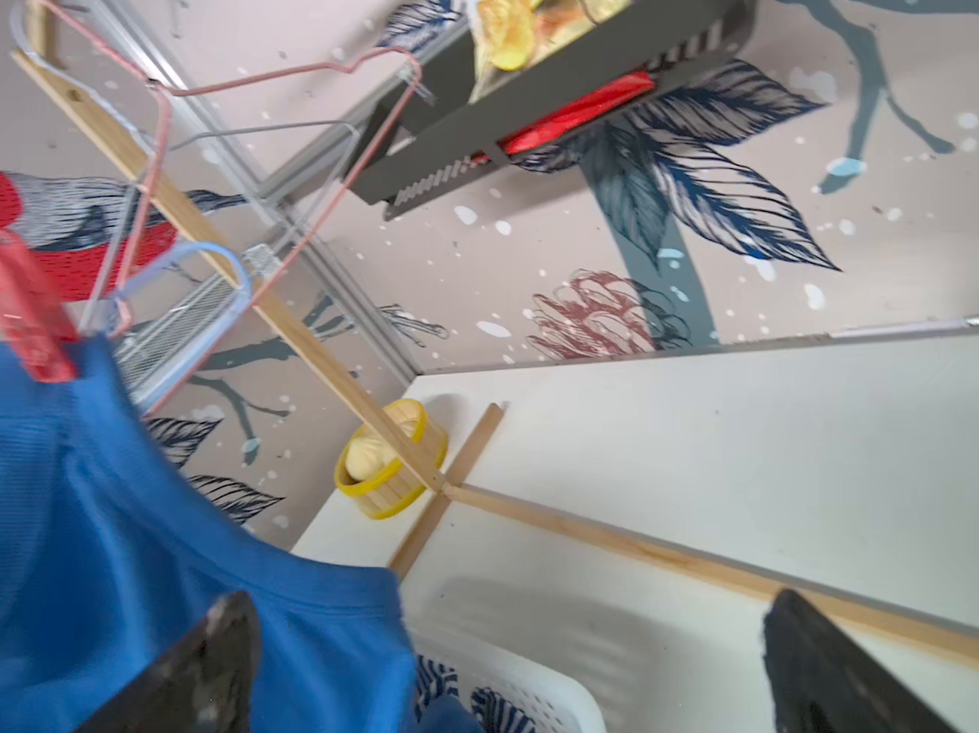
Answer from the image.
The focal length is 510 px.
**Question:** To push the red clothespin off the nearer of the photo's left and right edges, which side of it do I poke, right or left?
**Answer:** right

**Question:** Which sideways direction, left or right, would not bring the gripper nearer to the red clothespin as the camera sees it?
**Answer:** right

